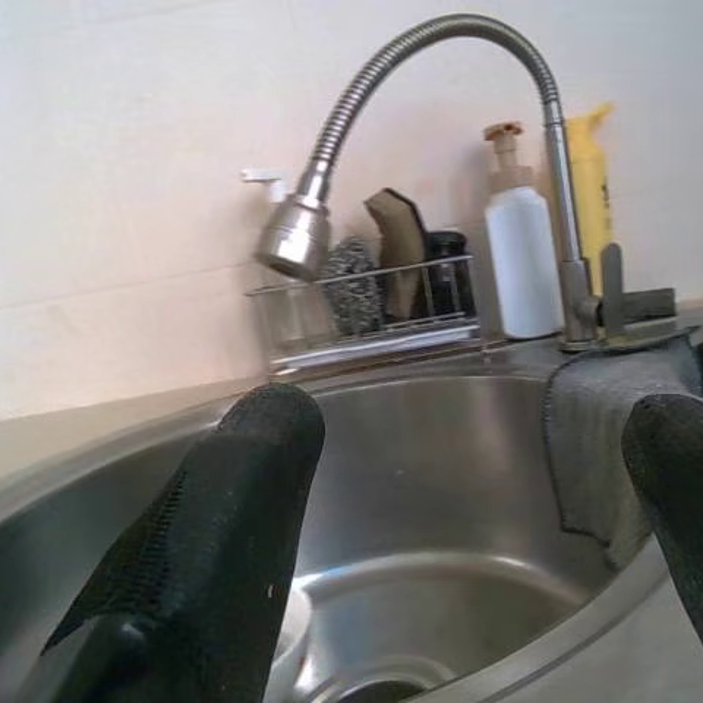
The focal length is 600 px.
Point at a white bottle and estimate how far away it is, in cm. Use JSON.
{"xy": [516, 213], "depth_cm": 53.8}
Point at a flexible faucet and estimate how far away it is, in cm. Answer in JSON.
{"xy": [295, 237], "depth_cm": 34.2}
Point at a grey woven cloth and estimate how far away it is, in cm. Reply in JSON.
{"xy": [590, 394], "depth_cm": 40.0}
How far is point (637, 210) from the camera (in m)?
0.599
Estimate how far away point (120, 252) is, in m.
0.602
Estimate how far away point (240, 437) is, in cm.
7.9
